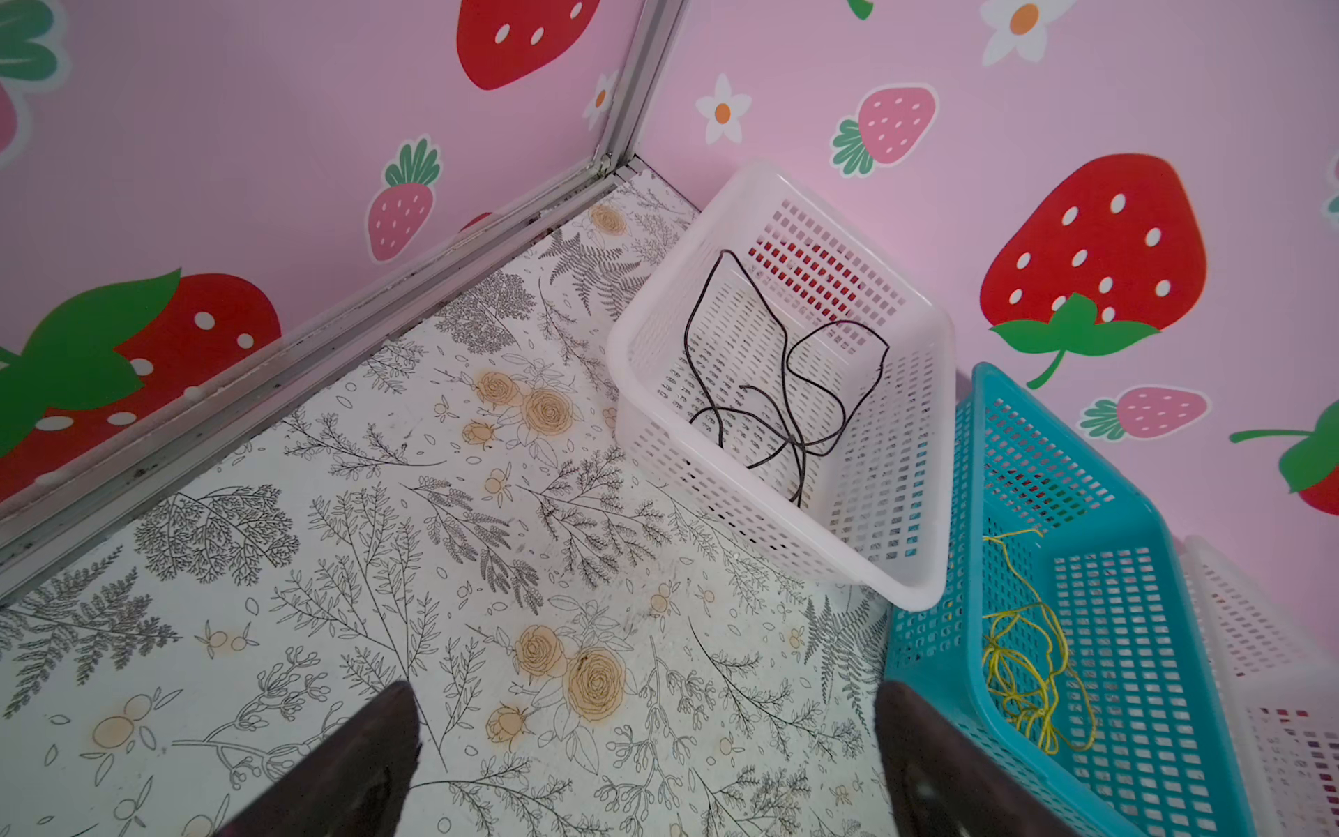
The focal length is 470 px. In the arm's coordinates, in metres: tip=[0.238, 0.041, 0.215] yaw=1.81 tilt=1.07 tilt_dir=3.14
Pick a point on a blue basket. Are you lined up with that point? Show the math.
Blue basket: pixel (975, 696)
Going straight down, the gripper lands at: (491, 736)
Gap right in the image ≈ 0.258 m
Gap up in the image ≈ 0.016 m
Image right, in the arm's axes = (cos(yaw), sin(yaw)) = (cos(1.81), sin(1.81)) = (-0.237, 0.972)
Image up, in the arm's axes = (-sin(yaw), cos(yaw)) = (-0.972, -0.237)
Move = gap right * image right + gap up * image up = 0.258 * (-0.237, 0.972) + 0.016 * (-0.972, -0.237) = (-0.077, 0.247) m
New position = tip + move = (0.238, 0.041) + (-0.077, 0.247) = (0.161, 0.288) m
Distance to move = sqrt((-0.077)^2 + 0.247^2) = 0.259 m
Lined up (within 0.02 m)? 0.259 >= 0.02, so no
